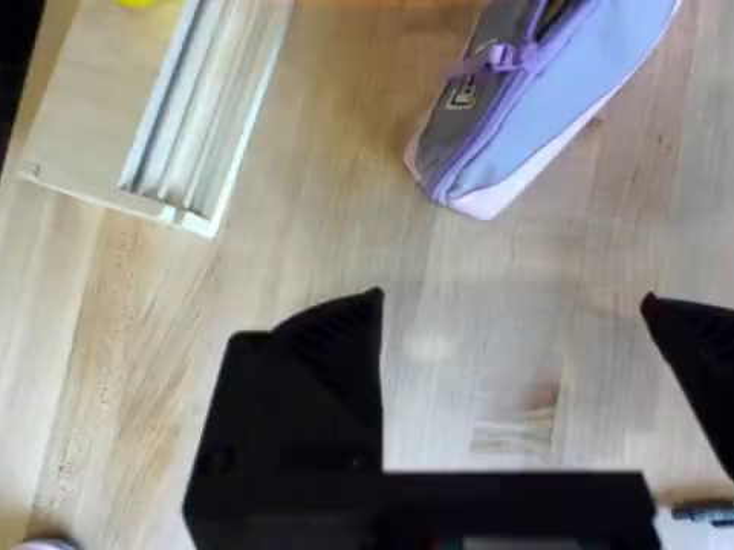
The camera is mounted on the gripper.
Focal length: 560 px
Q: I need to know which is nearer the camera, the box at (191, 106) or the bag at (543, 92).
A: That would be the bag.
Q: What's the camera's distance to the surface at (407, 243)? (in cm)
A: Somewhere near 35.5 centimeters.
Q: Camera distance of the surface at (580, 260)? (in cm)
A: I'd say 33.5 centimeters.
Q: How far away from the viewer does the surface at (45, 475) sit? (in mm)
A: It's 381 millimeters away.
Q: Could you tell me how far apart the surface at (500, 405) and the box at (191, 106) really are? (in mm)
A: I'd say 268 millimeters.
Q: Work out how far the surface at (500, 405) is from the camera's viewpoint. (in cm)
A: The camera is 33.3 centimeters from the surface at (500, 405).
